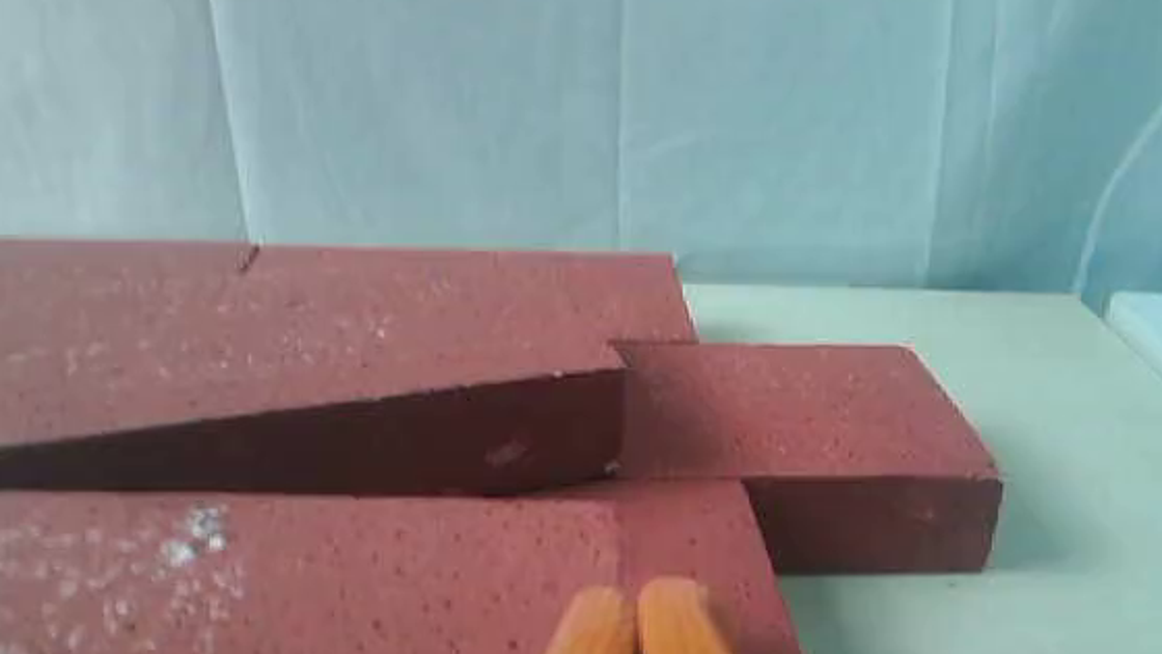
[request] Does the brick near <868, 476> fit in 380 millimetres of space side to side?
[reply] yep
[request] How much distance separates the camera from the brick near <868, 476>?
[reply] 16 inches
